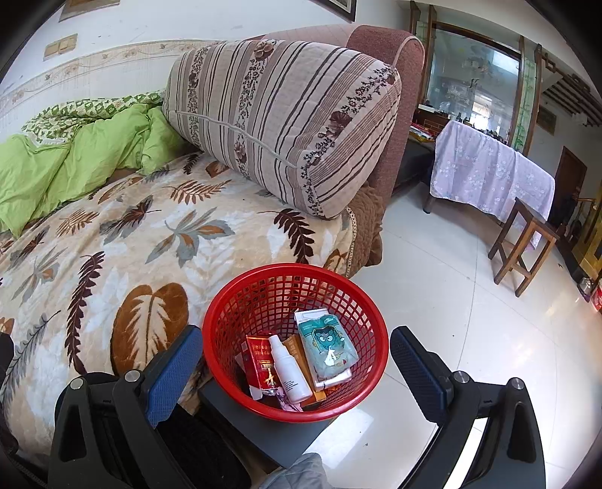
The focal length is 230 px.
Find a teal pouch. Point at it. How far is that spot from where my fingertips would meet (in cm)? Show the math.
Where the fingertips would meet: at (298, 323), depth ≈ 12.9 cm
Teal pouch: at (327, 350), depth ≈ 26.2 cm
Ahead = object depth - fingertip depth = 26.2 - 12.9 = 13.3 cm
Right of the fingertips ≈ 3.6 cm
Down from the fingertips ≈ 7.3 cm
Straight-line distance = √(ahead² + right² + down²) = √(13.3² + 3.6² + 7.3²) = 15.6 cm
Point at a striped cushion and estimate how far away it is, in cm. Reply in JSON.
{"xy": [286, 116], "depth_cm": 34.8}
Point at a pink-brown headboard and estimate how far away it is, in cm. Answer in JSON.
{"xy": [409, 81], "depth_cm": 46.1}
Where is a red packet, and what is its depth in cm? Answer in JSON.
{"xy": [260, 357], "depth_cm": 28.2}
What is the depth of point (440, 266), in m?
1.074
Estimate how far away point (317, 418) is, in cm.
16.8
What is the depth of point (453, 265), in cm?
109.9
